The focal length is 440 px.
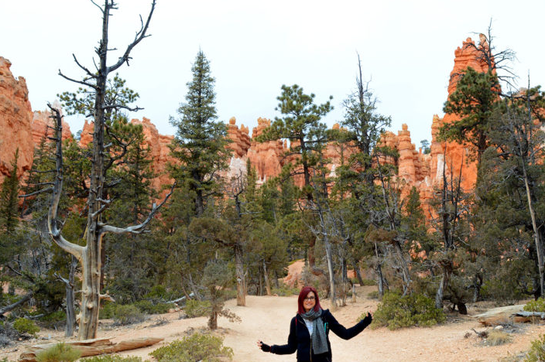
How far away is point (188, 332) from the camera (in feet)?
40.0

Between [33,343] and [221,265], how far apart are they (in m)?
8.06

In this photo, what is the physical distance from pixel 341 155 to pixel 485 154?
5764 mm

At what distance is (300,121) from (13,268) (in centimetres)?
1402

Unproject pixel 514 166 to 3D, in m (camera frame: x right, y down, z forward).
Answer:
(8.51, -0.50, 15.06)

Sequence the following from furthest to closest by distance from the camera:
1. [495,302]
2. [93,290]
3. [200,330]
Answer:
[495,302]
[200,330]
[93,290]

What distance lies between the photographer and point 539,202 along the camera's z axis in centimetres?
1499

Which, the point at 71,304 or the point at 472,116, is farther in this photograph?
the point at 472,116

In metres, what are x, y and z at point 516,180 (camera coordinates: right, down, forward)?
(9.16, -0.01, 16.03)

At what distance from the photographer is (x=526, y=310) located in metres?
10.7

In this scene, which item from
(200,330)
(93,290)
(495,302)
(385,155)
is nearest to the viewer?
(93,290)

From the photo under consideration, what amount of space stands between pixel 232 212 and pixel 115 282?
6.93 meters

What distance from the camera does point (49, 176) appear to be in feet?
92.4

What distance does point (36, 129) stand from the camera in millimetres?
70860

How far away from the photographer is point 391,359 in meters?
9.38

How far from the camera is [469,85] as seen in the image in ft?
62.0

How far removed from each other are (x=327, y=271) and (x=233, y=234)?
561 centimetres

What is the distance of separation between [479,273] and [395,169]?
5499mm

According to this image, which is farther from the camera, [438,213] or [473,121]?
[473,121]

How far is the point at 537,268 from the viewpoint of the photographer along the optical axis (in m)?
14.8

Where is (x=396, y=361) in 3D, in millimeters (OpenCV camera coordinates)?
(2664, 3867, 9050)

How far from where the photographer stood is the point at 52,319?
58.2 ft

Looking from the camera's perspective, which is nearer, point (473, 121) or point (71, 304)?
point (71, 304)
